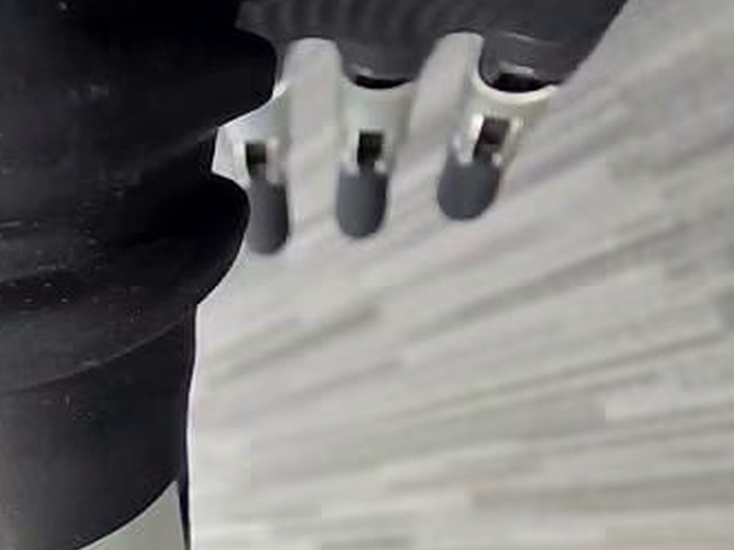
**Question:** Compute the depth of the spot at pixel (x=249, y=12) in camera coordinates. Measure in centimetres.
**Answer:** Depth: 8.2 cm.

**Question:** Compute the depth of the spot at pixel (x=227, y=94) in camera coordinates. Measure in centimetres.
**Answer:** Depth: 6.2 cm.

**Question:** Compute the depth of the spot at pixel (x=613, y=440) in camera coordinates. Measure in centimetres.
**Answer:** Depth: 66.8 cm.

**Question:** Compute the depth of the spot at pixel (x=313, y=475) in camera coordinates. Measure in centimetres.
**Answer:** Depth: 99.0 cm.

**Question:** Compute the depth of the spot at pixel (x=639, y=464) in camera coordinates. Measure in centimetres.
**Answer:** Depth: 65.7 cm.

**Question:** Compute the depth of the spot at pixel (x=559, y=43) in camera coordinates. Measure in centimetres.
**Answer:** Depth: 10.8 cm.

